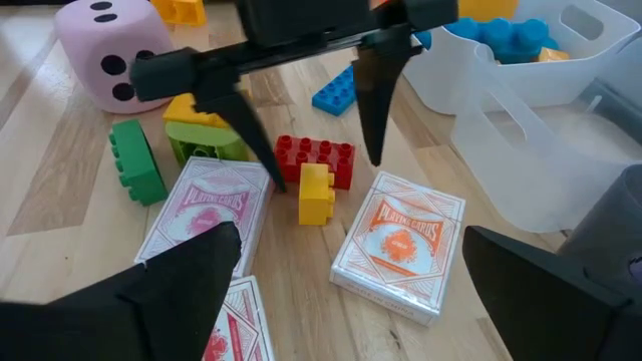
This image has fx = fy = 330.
If the green block seen at column 141, row 179 and the red block seen at column 297, row 150 exchange spots in this image, where does the red block seen at column 297, row 150 sit relative to the green block seen at column 141, row 179, right or left?
A. right B. left
Answer: B.
Suppose both were swapped for identical balls at the same spots. Which ball would appear larger, the blue block seen at column 335, row 96 or the small yellow block seen at column 315, row 191?
A. the small yellow block B. the blue block
Answer: A.
Relative to the green block seen at column 141, row 179, is a leftward gripper move in the camera view a move toward or away from it?
A. toward B. away from
Answer: A.
Someone ordered these by distance from the lens, farthest first: the blue block seen at column 335, row 96, then the small yellow block seen at column 315, row 191. Is that correct or wrong?
A. wrong B. correct
Answer: B.
